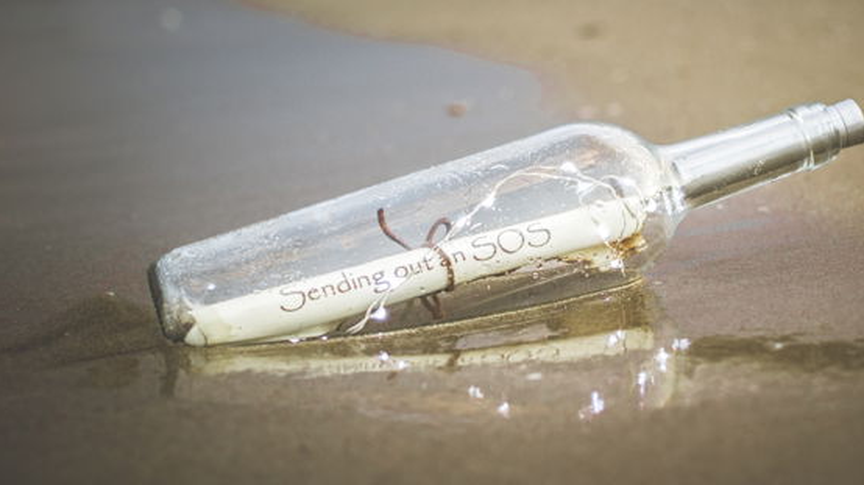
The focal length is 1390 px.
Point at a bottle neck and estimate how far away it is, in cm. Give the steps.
Pixel: (764, 150)
Endpoints: (677, 177), (863, 119)
Size in pixels = sqrt((863 - 677)**2 + (177 - 119)**2) = 195 px
True size ~ 7.9 cm
Depth = focal length * true size / size in pixels = 1390 * 7.9 / 195 = 56.3 cm
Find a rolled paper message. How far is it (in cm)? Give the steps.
Pixel: (414, 275)
Endpoints: (186, 334), (641, 212)
Size in pixels = sqrt((641 - 186)**2 + (334 - 212)**2) = 471 px
True size ~ 18.4 cm
Depth = focal length * true size / size in pixels = 1390 * 18.4 / 471 = 54.3 cm
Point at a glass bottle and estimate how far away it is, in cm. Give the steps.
Pixel: (481, 231)
Endpoints: (162, 312), (861, 131)
Size in pixels = sqrt((861 - 162)**2 + (312 - 131)**2) = 722 px
True size ~ 29.1 cm
Depth = focal length * true size / size in pixels = 1390 * 29.1 / 722 = 56.0 cm
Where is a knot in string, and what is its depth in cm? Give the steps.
Pixel: (431, 245)
Endpoints: (381, 208), (442, 317)
Size in pixels = sqrt((442 - 381)**2 + (317 - 208)**2) = 125 px
True size ~ 5.0 cm
Depth = focal length * true size / size in pixels = 1390 * 5.0 / 125 = 55.6 cm
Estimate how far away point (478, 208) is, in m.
0.566
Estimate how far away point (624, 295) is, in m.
0.579
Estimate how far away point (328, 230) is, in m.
0.571
